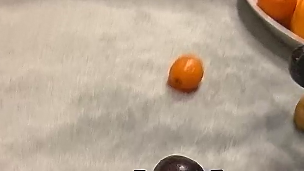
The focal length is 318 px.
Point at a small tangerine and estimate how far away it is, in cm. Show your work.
Position in the image: (186, 74)
Edge pixels: (179, 92), (192, 55)
Apparent span = √((192 - 179)² + (92 - 55)²) = 39 px
Physical span ≈ 2.8 cm
Depth = focal length · physical span / apparent span = 318 · 2.8 / 39 = 22.8 cm
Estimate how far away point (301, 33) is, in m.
0.282
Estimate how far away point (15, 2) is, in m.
0.262
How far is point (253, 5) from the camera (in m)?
0.294
